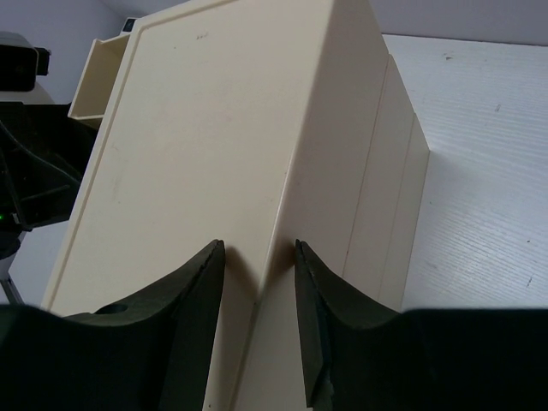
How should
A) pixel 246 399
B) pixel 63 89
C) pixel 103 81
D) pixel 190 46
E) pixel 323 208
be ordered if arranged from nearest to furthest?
pixel 246 399 → pixel 323 208 → pixel 190 46 → pixel 103 81 → pixel 63 89

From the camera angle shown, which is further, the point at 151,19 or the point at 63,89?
the point at 63,89

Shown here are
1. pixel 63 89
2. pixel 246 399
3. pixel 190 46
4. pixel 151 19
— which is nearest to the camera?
pixel 246 399

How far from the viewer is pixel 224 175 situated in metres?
0.16

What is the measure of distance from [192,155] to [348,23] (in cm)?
10.3

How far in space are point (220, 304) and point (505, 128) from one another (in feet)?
1.04

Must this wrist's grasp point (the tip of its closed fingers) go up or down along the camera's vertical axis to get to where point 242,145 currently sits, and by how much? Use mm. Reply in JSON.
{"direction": "up", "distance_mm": 47}

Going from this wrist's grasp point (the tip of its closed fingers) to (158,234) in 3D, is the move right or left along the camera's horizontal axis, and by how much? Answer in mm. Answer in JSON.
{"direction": "left", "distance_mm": 55}

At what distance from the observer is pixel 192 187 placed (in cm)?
17.1

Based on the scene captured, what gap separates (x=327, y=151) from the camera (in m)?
0.16

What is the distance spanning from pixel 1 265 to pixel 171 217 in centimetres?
94.1

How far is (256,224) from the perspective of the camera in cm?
14.3

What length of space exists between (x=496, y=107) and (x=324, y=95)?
258 mm

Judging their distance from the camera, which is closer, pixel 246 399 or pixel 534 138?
pixel 246 399

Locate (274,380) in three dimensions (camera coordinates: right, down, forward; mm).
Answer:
(0, 74, 145)

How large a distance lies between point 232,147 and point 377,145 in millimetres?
100

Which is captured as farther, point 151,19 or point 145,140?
point 151,19

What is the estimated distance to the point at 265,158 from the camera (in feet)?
0.49

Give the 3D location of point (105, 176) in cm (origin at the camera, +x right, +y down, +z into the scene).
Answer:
(-11.2, -2.2, 22.1)

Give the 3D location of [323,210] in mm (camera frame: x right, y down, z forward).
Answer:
(24, 0, 164)

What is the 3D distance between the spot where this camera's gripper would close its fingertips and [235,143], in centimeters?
5.2

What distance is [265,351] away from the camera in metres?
0.14

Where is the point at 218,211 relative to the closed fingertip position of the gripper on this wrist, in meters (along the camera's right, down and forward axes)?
(-0.020, -0.016, 0.008)

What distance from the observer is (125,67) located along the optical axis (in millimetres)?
238

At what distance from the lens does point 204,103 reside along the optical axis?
0.602 feet

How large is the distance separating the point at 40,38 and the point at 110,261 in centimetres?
80.7

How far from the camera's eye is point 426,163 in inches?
13.24
